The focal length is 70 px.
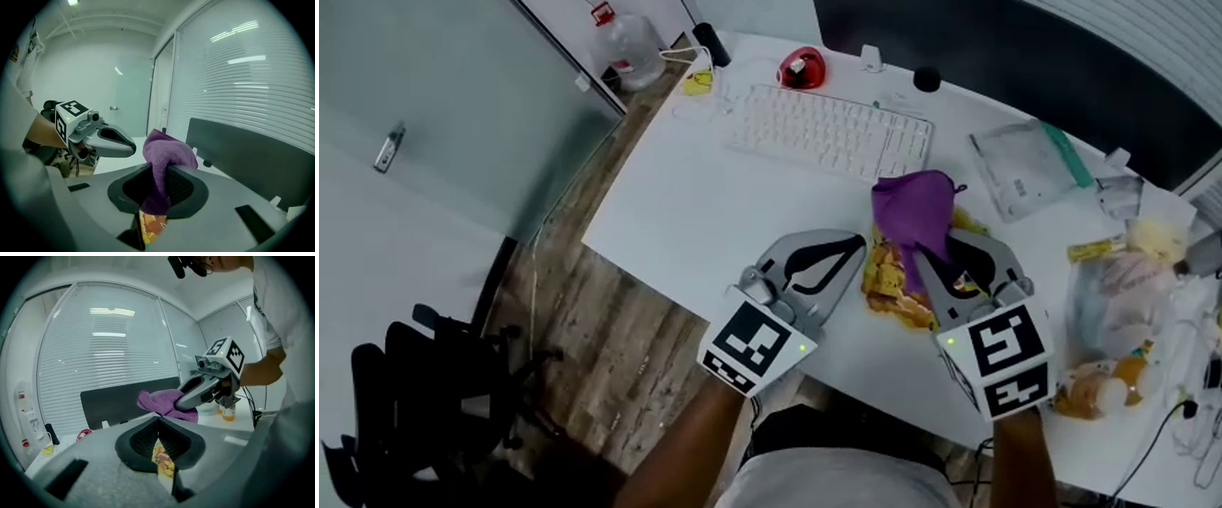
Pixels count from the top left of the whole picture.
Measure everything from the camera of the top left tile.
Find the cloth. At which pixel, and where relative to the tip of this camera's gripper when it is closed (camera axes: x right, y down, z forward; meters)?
(165, 152), offset (0.016, -0.013, -0.001)

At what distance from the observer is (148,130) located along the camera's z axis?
5.905 ft

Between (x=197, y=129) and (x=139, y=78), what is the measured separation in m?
1.677

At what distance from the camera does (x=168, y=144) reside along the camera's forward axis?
124 millimetres

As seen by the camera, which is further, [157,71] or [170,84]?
[157,71]

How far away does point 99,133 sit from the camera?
135 millimetres

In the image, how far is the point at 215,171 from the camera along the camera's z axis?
0.308 meters

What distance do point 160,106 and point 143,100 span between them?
43.4cm

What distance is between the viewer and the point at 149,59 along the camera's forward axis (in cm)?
147.0

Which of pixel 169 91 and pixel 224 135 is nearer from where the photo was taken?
pixel 224 135

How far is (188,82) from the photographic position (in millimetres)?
588

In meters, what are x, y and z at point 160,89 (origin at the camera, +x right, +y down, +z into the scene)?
(0.046, -0.862, 1.683)

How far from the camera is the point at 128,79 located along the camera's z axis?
56.96 inches

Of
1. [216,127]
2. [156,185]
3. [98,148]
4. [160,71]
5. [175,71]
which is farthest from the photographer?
[160,71]

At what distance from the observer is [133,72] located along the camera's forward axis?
1.443 metres

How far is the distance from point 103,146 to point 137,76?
185.0cm

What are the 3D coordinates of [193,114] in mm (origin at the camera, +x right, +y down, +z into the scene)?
(269, -88, 549)

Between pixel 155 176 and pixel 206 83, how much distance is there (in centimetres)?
59.8
